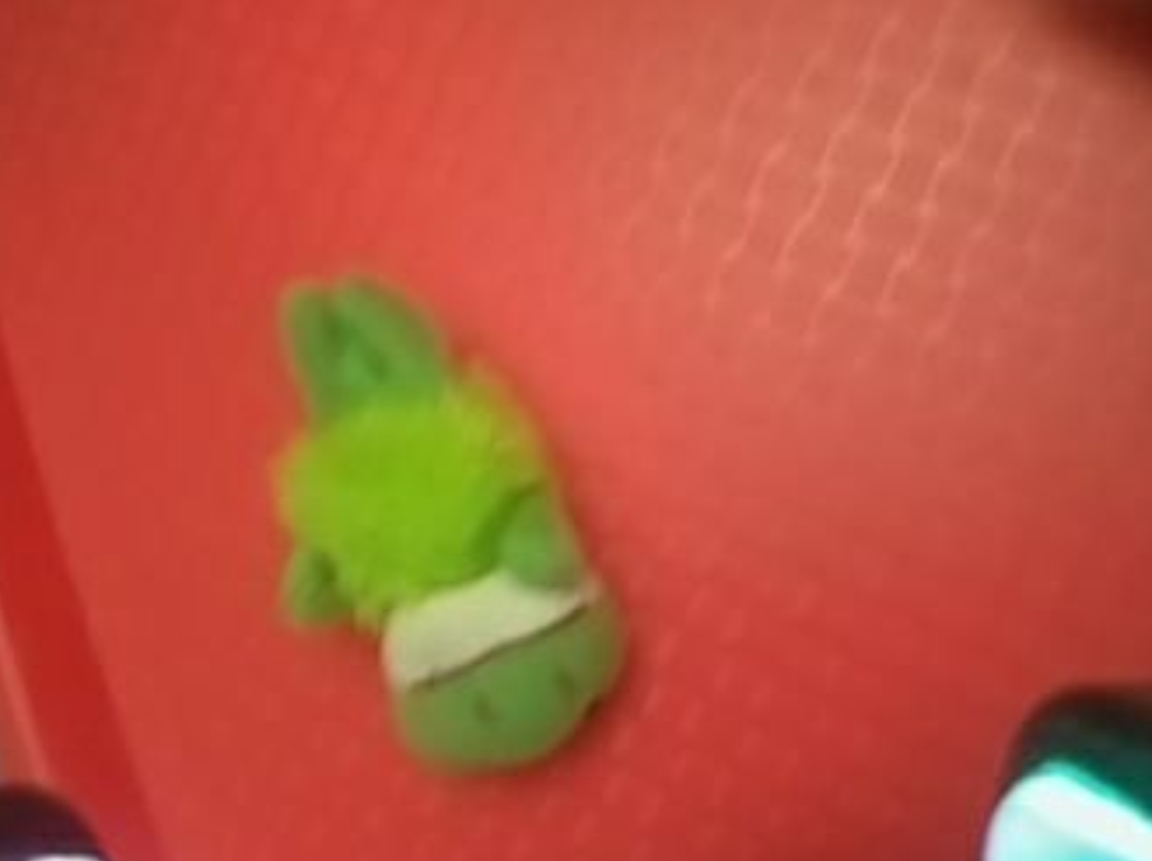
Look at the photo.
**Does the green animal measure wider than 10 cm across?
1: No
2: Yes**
1

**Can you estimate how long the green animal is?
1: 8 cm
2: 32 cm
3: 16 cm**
1

